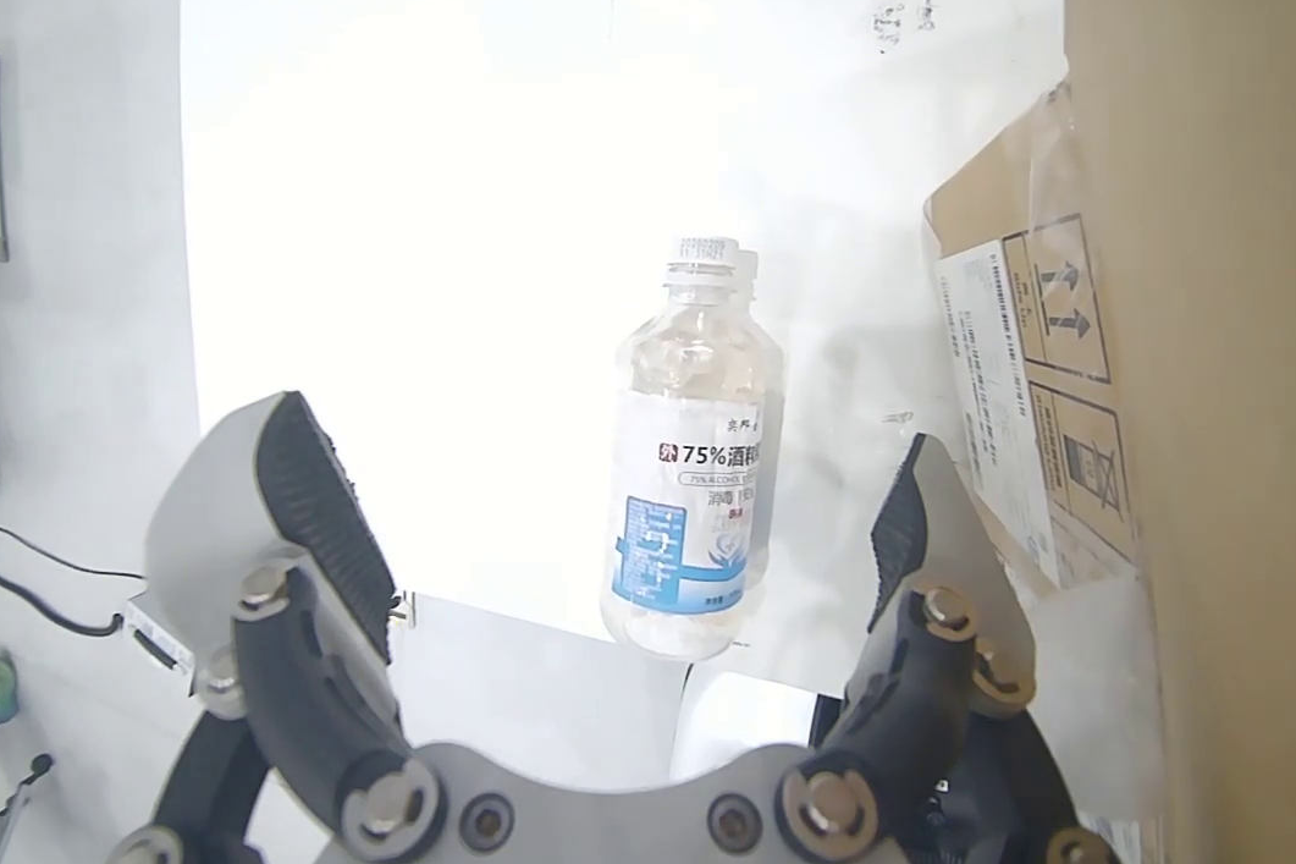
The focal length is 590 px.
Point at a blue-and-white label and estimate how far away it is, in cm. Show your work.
Location: (685, 466)
Edges: (673, 612), (692, 399)
Span in pixels = √((692 - 673)² + (612 - 399)²) = 214 px
Physical span ≈ 8.8 cm
Depth = focal length × physical span / span in pixels = 590 × 8.8 / 214 = 24.3 cm
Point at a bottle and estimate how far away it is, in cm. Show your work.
Location: (696, 377)
Edges: (669, 656), (707, 237)
Span in pixels = √((707 - 669)² + (656 - 237)²) = 421 px
Physical span ≈ 17.7 cm
Depth = focal length × physical span / span in pixels = 590 × 17.7 / 421 = 24.8 cm
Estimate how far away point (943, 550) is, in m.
0.101
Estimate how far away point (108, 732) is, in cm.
150.3
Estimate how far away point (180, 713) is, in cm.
138.8
